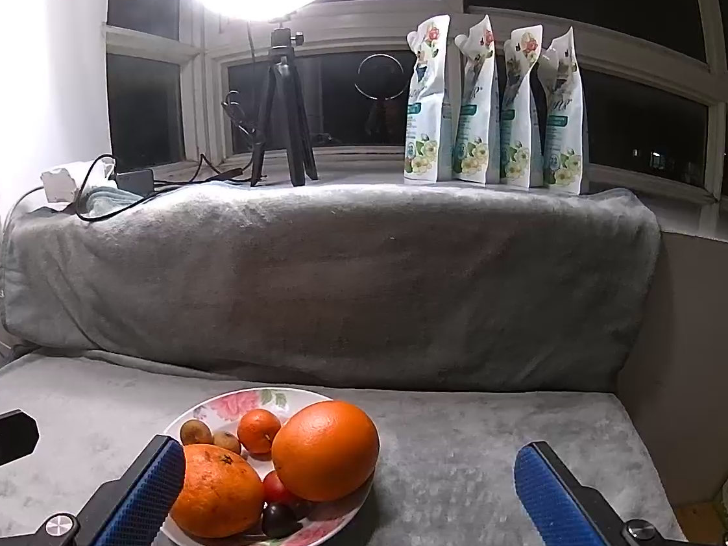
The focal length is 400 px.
Q1. Give your best guess for how wide the orange at pixel x=328, y=446 is. In meters, please.
A1. Width-wise, the orange at pixel x=328, y=446 comes in at 0.068 m.

Q2. Is the floral white plate nearer the camera than the orange at pixel x=328, y=446, or is it the reverse?
A2. Comparing the floral white plate and the orange at pixel x=328, y=446, the smaller distance from the camera belongs to the orange.

